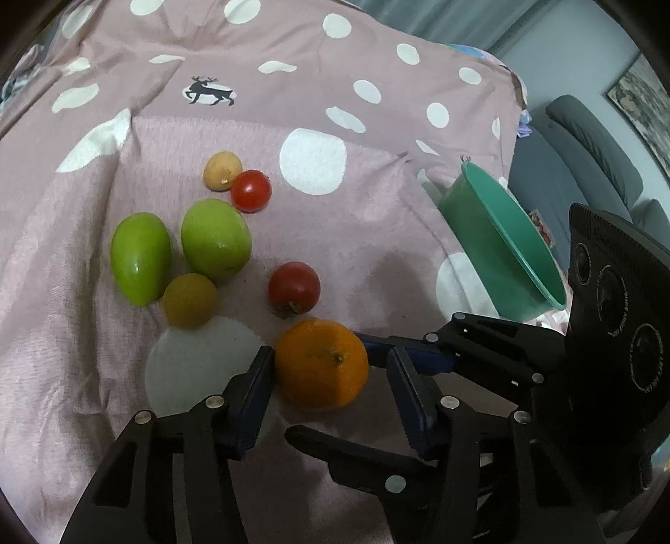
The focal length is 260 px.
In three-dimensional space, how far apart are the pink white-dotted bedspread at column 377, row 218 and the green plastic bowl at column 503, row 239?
The Euclidean distance from the pink white-dotted bedspread at column 377, row 218 to the green plastic bowl at column 503, row 239 measures 11.3 cm.

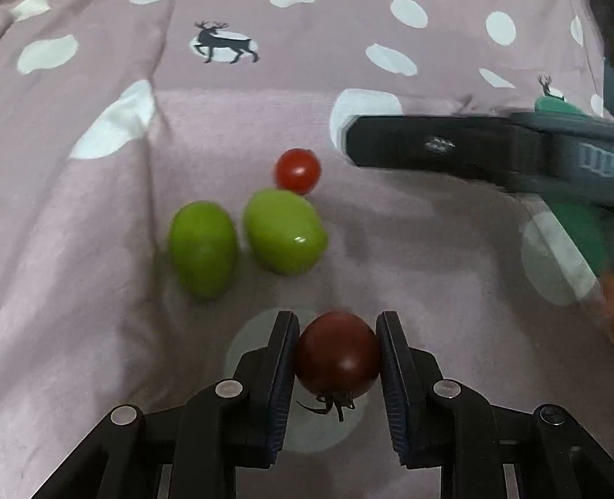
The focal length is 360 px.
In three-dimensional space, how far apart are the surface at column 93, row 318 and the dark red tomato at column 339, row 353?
The Euclidean distance from the surface at column 93, row 318 to the dark red tomato at column 339, row 353 measures 9.6 cm.

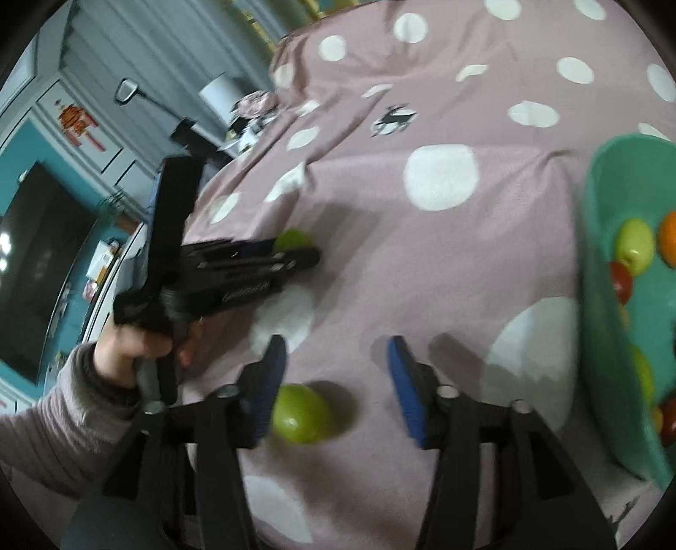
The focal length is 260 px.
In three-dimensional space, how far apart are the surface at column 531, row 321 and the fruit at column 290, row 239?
The Euclidean distance from the surface at column 531, row 321 to the fruit at column 290, row 239 measures 20.6 cm.

